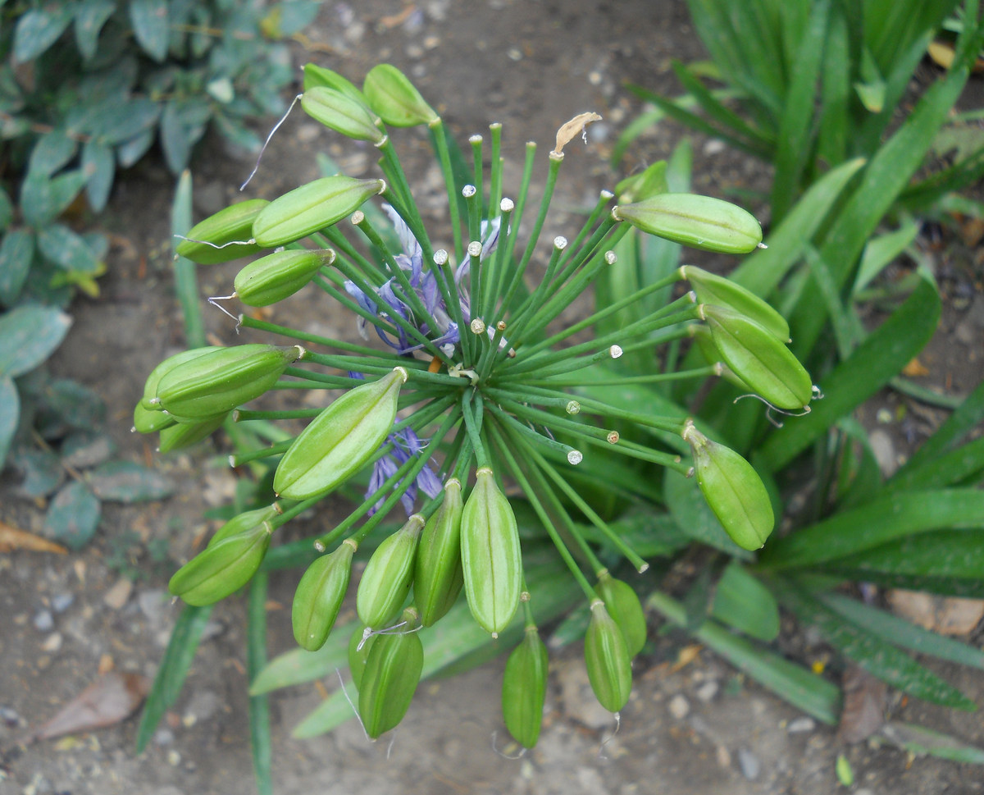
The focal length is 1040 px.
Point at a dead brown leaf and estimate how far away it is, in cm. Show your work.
Location: (97, 705)
Edges: (29, 740), (148, 679)
Apparent span = √((148 - 29)² + (740 - 679)²) = 134 px
Physical span ≈ 5.6 cm
Depth = focal length × physical span / apparent span = 1040 × 5.6 / 134 = 43.5 cm
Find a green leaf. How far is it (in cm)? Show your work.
Location: (876, 197)
Edges: (794, 344), (963, 64)
Apparent span = √((963 - 794)² + (344 - 64)²) = 327 px
Physical span ≈ 11.9 cm
Depth = focal length × physical span / apparent span = 1040 × 11.9 / 327 = 37.8 cm
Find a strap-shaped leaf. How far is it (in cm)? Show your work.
Location: (872, 652)
Edges: (778, 589), (973, 710)
Apparent span = √((973 - 778)² + (710 - 589)²) = 229 px
Physical span ≈ 8.2 cm
Depth = focal length × physical span / apparent span = 1040 × 8.2 / 229 = 37.2 cm
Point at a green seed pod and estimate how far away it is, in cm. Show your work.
Location: (491, 555)
Edges: (485, 467), (497, 636)
Apparent span = √((497 - 485)² + (636 - 467)²) = 169 px
Physical span ≈ 3.8 cm
Depth = focal length × physical span / apparent span = 1040 × 3.8 / 169 = 23.4 cm
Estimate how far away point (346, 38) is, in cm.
56.3
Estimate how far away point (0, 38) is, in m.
0.46
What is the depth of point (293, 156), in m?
0.54
